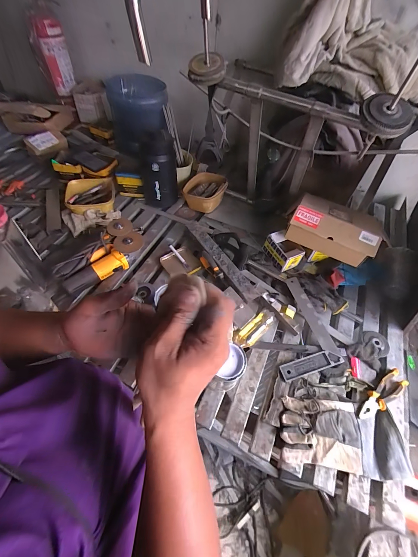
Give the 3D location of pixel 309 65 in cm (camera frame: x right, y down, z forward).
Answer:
(32.5, -69.2, 83.2)

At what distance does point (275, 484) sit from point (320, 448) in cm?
87.0

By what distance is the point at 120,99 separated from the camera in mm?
1127

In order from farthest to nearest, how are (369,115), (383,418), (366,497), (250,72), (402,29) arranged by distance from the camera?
(250,72) > (402,29) > (383,418) > (366,497) > (369,115)

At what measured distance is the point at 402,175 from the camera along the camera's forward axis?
3.649 ft

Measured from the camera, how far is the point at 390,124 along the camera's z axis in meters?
0.494

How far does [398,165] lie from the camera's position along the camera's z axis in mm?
1079

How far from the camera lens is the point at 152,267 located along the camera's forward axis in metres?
0.925

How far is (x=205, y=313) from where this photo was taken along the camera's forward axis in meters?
0.246

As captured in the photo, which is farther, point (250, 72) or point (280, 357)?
point (250, 72)

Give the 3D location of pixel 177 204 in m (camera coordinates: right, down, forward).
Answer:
(-0.133, -0.314, 1.095)

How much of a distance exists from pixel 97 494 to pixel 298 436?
50.7 cm

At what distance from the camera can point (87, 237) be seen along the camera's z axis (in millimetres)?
987

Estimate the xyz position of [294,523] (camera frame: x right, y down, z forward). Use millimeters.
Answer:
(395, 1133, 1189)

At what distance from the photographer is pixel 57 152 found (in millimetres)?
1154

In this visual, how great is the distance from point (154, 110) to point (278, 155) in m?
0.563

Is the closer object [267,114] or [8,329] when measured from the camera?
[8,329]

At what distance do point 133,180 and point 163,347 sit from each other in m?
0.977

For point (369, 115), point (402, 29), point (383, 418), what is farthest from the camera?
point (402, 29)

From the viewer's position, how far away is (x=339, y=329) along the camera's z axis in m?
0.820

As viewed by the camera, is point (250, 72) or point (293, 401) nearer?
point (293, 401)

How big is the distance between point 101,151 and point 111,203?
0.365m

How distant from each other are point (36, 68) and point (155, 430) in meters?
1.693
